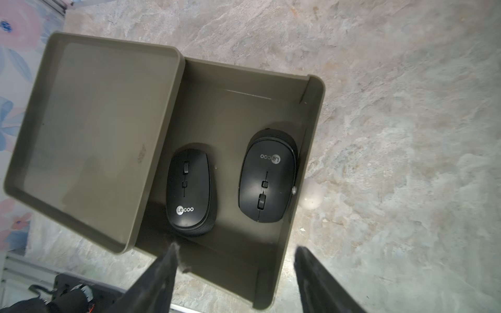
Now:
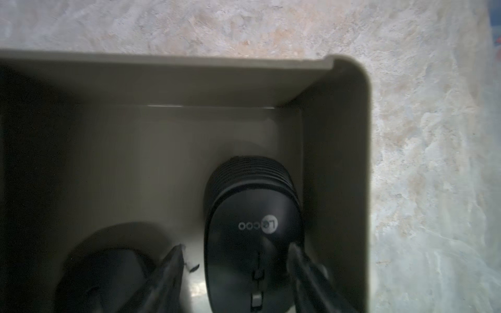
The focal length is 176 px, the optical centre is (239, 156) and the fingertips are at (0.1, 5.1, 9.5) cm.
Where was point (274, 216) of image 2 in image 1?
[279, 156]
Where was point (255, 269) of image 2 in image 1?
[264, 180]
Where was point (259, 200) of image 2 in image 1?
[273, 147]
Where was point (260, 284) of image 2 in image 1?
[265, 190]
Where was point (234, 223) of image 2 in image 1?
[259, 154]
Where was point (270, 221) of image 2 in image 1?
[276, 157]
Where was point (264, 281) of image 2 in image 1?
[267, 189]
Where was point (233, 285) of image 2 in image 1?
[252, 185]
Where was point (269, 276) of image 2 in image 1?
[270, 187]
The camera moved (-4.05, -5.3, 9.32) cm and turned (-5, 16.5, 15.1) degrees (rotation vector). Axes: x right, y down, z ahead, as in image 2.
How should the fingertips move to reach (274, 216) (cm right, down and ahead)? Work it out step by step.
In image 1: (279, 156)
Lens distortion: small
Without the rotation = (279, 156) rotated by (5, -16.5, -15.1) degrees = (225, 137)
Shift in y = 137 - 216 = -79 px
Pixels from centre = 137 - 156 = -19 px
Depth = (focal length * move down - pixels from centre * move ahead) / shift = (176 * (-5.3) - (-19) * 9.32) / (-79) = (-932.8 - (-177.08)) / (-79) = -755.72 / (-79) = 9.6 cm
Right of the camera ~ 1.9 cm
Down from the camera ~ 3.1 cm
Offset = (right, down, depth) - fingertips = (1.9, 3.1, 9.6) - (0.1, 5.1, 9.5) = (1.8, -2.0, 0.1) cm
Between the fingers? maybe
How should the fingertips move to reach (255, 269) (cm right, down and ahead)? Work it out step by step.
In image 1: (264, 180)
Lens distortion: small
Without the rotation = (264, 180) rotated by (5, -16.5, -15.1) degrees = (217, 164)
Shift in y = 164 - 269 = -105 px
Pixels from centre = 164 - 156 = 8 px
Depth = (focal length * move down - pixels from centre * move ahead) / shift = (176 * (-5.3) - 8 * 9.32) / (-105) = (-932.8 - 74.56) / (-105) = -1007.36 / (-105) = 9.6 cm
Right of the camera ~ 0.9 cm
Down from the camera ~ 5.8 cm
Offset = (right, down, depth) - fingertips = (0.9, 5.8, 9.6) - (0.1, 5.1, 9.5) = (0.8, 0.7, 0.1) cm
Between the fingers? yes
